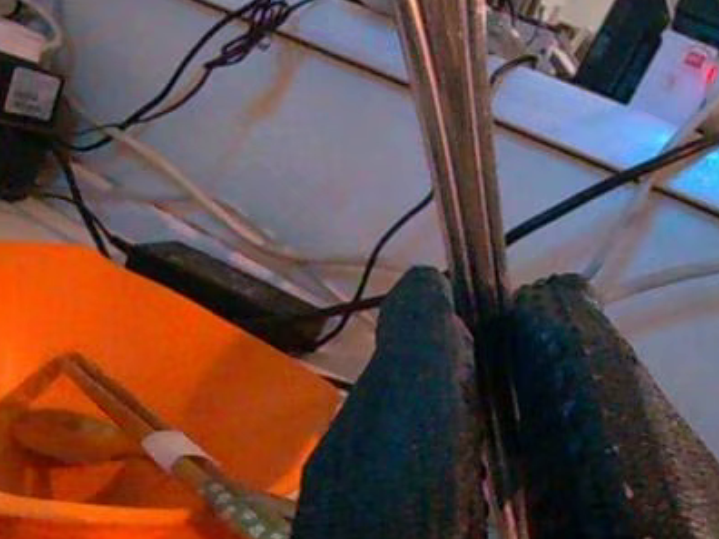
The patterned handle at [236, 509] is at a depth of 20.3cm.
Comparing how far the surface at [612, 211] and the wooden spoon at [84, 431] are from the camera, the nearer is the wooden spoon at [84, 431].
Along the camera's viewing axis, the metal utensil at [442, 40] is 8.6cm out.
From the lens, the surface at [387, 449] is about 6.4cm away.
